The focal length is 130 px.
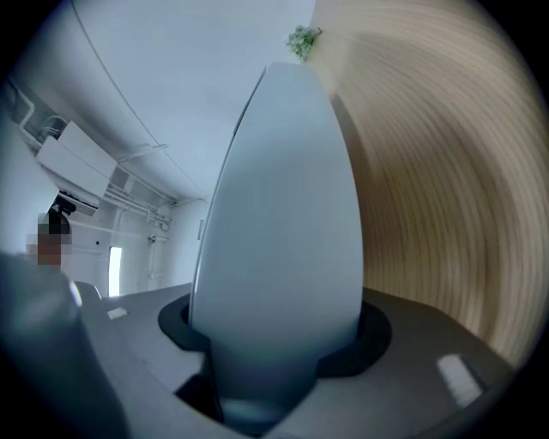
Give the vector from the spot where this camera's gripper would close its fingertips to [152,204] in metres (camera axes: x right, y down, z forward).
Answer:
(-2.510, -0.319, 2.036)

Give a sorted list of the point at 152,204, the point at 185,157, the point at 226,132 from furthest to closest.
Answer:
the point at 152,204
the point at 185,157
the point at 226,132

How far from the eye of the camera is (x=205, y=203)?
9.738 feet

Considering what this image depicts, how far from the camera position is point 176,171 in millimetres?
1677

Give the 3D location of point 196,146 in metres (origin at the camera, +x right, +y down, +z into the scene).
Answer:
(-0.825, -0.766, 1.182)

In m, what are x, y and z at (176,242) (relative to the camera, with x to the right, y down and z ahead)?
(-2.335, 0.608, 2.708)

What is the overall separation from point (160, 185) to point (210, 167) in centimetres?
161.3

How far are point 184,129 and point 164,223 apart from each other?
2.536m

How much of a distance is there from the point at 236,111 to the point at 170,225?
10.340 feet

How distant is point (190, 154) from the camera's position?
131.9 centimetres

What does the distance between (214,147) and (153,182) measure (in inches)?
76.19

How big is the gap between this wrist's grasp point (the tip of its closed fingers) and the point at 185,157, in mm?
1848

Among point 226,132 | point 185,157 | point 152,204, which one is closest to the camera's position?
point 226,132

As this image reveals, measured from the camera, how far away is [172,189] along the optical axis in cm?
237.2

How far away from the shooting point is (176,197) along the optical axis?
9.046 feet

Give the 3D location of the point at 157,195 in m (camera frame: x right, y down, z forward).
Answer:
(-2.509, -0.483, 2.269)

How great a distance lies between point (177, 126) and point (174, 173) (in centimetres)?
109.0

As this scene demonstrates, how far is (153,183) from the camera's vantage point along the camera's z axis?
6.593 feet

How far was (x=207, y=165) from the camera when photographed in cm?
154.5

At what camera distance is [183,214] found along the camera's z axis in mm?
2851

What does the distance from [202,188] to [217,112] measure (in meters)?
1.679

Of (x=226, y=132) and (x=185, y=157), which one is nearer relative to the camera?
(x=226, y=132)

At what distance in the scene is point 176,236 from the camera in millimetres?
2736

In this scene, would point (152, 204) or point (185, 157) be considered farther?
point (152, 204)
